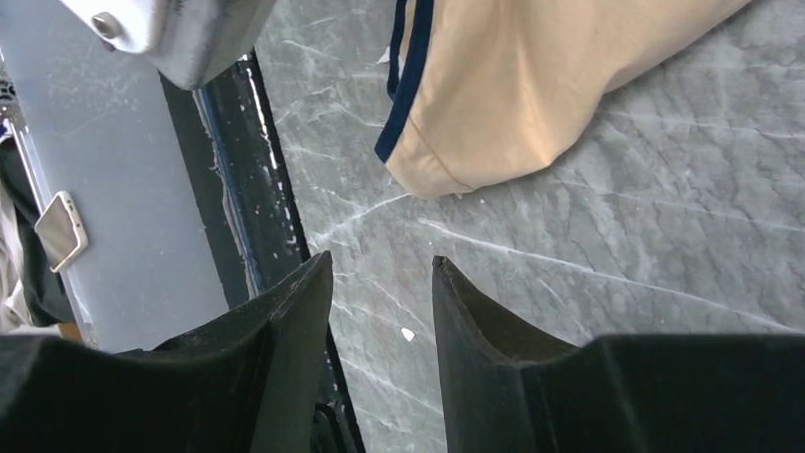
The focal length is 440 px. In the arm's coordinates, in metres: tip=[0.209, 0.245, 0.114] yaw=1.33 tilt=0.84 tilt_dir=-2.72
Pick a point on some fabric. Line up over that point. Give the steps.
Fabric: at (516, 43)
Going straight down, the gripper lands at: (497, 206)
Offset right in the image ≈ 0.011 m
Offset up in the image ≈ 0.081 m
Image right, in the arm's axes = (cos(yaw), sin(yaw)) = (cos(1.33), sin(1.33)) = (0.238, 0.971)
Image up, in the arm's axes = (-sin(yaw), cos(yaw)) = (-0.971, 0.238)
Move = offset right * image right + offset up * image up = 0.011 * (0.238, 0.971) + 0.081 * (-0.971, 0.238) = (-0.076, 0.030) m
Goal = tip + move = (0.209, 0.245) + (-0.076, 0.030) = (0.133, 0.275) m
Distance to move = sqrt((-0.076)^2 + 0.030^2) = 0.082 m
Lined up already (within 0.02 m)? 0.082 >= 0.02, so no
